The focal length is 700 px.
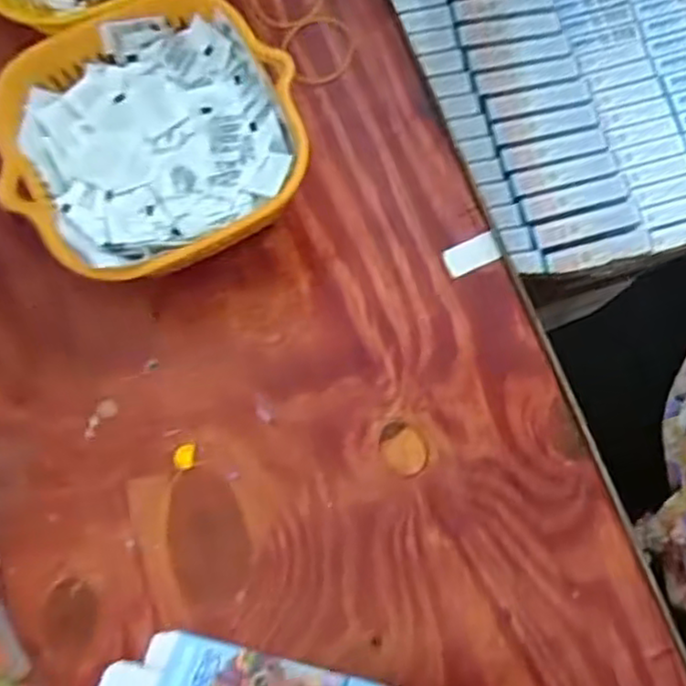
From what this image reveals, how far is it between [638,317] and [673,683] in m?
0.275

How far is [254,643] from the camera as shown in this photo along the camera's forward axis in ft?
1.192

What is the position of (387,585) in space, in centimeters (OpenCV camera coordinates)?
(2.5, 12.8, 36.2)

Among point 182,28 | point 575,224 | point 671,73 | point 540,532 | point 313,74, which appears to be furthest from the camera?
point 671,73

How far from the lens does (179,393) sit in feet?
1.328

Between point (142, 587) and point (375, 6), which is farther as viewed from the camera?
point (375, 6)

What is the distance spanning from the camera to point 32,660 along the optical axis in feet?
1.239

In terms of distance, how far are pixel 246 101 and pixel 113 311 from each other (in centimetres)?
13.8

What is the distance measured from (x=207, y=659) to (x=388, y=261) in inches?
9.13

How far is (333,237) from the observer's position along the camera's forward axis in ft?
1.350

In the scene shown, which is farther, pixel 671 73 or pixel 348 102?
pixel 671 73

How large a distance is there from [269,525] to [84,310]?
16.1 centimetres

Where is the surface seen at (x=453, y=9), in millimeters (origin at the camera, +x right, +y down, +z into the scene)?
(102, -297, 630)

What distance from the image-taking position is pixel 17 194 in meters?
0.369

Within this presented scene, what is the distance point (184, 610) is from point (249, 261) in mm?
194

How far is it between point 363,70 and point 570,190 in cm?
22.7

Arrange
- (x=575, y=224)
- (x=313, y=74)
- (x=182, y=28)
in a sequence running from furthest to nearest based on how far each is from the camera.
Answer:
(x=575, y=224) > (x=313, y=74) > (x=182, y=28)

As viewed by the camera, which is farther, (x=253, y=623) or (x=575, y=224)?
(x=575, y=224)

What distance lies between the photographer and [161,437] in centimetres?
39.7

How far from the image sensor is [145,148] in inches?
15.36

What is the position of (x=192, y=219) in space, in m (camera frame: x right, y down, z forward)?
(-0.074, -0.062, 0.375)

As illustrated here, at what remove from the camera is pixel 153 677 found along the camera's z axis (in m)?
0.364

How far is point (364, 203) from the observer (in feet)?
1.360
